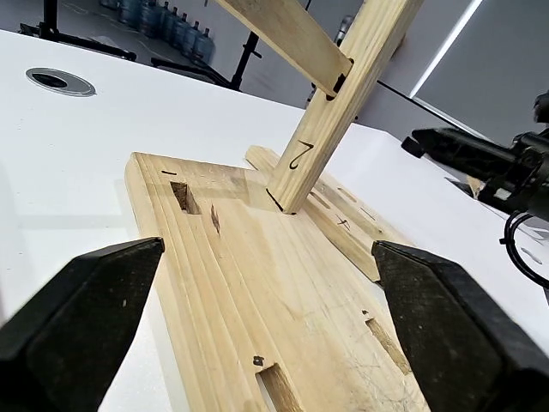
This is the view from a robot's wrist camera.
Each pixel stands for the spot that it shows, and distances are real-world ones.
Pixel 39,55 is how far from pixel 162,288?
34.0cm

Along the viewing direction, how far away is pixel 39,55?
28.9cm

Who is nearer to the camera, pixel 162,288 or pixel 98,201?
Pixel 162,288

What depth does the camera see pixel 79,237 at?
15.3cm

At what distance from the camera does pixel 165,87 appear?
38.7cm

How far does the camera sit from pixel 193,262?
15.0cm

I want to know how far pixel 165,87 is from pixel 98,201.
28.3cm

